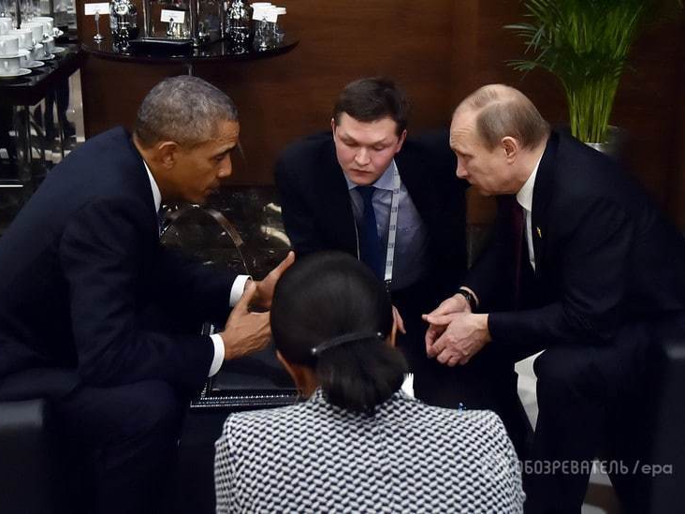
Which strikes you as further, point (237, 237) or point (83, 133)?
point (83, 133)

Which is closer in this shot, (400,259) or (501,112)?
(501,112)

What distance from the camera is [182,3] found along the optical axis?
541cm

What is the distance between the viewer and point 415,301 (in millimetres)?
3178

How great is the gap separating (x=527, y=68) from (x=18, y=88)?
2.34 meters

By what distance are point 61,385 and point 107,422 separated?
0.47ft

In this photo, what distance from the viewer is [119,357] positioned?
2.33 m

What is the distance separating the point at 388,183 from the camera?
3068mm

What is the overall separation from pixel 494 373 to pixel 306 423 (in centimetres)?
148

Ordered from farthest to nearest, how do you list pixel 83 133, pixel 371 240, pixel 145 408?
pixel 83 133 > pixel 371 240 > pixel 145 408

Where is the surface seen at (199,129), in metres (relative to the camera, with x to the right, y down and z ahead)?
(-0.34, -0.30, 2.48)

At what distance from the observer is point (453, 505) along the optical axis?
154 cm

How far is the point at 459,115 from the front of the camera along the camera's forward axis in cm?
270

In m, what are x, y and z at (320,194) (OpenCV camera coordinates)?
(-0.06, -0.18, 3.05)

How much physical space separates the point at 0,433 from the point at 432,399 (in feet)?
3.76

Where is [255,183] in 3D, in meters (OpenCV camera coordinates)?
(-0.50, -0.43, 6.02)

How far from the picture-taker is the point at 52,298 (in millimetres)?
2419

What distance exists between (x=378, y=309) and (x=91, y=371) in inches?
37.0

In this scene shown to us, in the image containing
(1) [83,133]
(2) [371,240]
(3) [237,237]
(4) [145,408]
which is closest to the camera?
(4) [145,408]

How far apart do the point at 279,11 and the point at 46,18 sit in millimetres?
1482

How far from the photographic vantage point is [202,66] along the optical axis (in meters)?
5.82

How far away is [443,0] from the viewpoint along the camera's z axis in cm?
573

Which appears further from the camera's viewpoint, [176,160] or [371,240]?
[371,240]
